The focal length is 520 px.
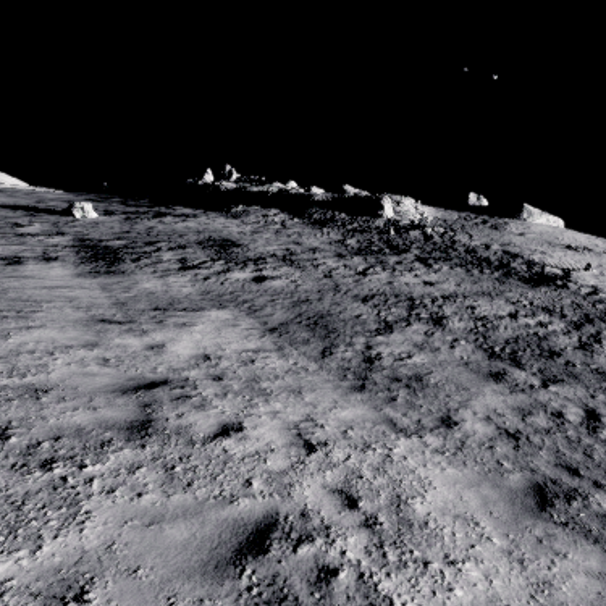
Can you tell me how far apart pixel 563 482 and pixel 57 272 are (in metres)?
15.7

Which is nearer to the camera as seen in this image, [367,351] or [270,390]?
[270,390]

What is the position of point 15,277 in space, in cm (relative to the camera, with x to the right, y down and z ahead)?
(-833, -73, 1493)

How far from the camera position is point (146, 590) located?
3.79 meters

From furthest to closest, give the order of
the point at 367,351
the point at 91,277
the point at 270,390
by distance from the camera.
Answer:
the point at 91,277 > the point at 367,351 > the point at 270,390

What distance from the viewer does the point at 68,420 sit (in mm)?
6314

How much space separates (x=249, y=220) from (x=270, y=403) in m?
35.3

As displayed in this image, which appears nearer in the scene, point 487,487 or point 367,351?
point 487,487

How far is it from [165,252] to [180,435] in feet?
60.0

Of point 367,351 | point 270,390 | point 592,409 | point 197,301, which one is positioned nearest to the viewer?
point 270,390

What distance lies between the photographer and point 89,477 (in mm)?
5112

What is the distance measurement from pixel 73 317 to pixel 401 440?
25.6 ft

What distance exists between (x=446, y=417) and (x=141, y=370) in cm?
545

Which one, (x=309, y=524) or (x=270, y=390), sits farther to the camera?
(x=270, y=390)

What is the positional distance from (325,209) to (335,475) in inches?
1704

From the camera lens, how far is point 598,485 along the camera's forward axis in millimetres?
7361

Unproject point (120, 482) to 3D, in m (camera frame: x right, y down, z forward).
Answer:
(-1.83, 1.80, 5.13)

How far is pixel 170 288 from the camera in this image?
16977 mm

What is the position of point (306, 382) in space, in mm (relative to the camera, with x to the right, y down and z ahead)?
(62, 1566, 10098)

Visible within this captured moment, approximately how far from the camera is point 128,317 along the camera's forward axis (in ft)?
41.2

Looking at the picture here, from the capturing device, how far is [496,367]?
1312 cm

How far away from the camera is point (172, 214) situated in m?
41.9

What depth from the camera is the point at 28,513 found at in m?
4.41
